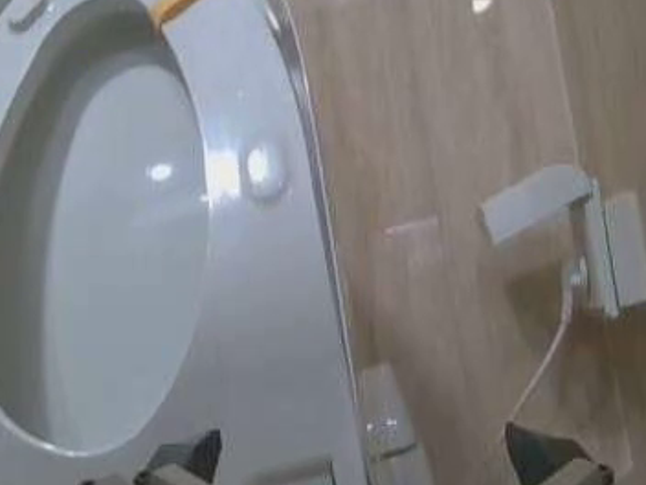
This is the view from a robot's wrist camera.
range to the surface at (114, 190) ... 53.0 centimeters
range to the surface at (116, 199) ... 52.8 centimeters
range to the surface at (320, 17) ... 79.1 centimeters
range to the surface at (120, 223) ... 52.0 centimeters
range to the surface at (349, 46) ... 78.0 centimeters
